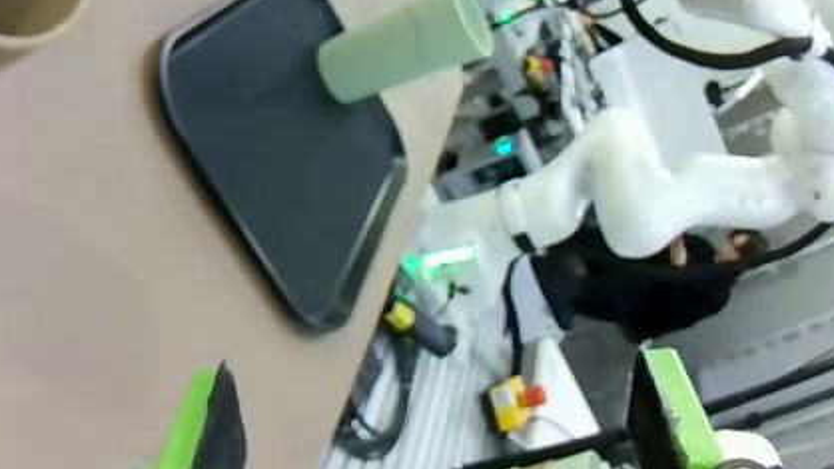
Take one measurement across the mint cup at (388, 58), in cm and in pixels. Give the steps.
Actual size ≈ 17.1 cm
Endpoints: (330, 90), (479, 9)
Size in the image = √((479 − 330)² + (90 − 9)²) = 170 px
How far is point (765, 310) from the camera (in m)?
3.53
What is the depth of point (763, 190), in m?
0.95
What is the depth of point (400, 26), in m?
0.68
